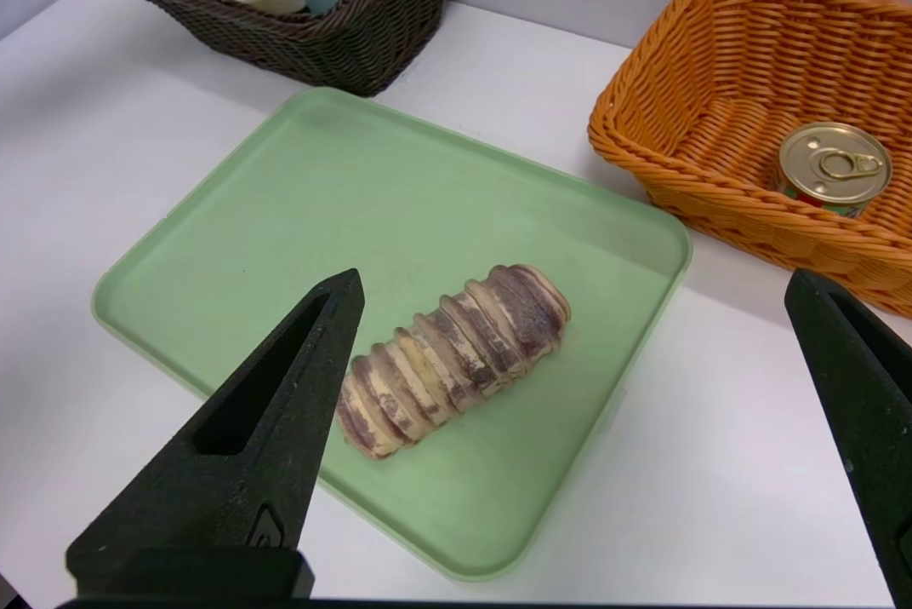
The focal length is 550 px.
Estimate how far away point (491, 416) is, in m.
0.338
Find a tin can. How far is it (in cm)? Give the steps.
Position in the image: (832, 169)
Edge pixels: (780, 147), (887, 184)
Size in the image = sqrt((887 - 780)^2 + (184 - 147)^2) = 113 px
Physical size ≈ 6.6 cm
Distance = focal length * physical size / size in the image = 550 * 6.6 / 113 = 32.1 cm
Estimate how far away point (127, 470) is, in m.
0.351
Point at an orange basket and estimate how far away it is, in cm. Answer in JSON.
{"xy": [745, 69], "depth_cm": 41.6}
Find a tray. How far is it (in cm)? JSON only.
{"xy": [356, 188], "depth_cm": 44.6}
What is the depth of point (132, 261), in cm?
42.9
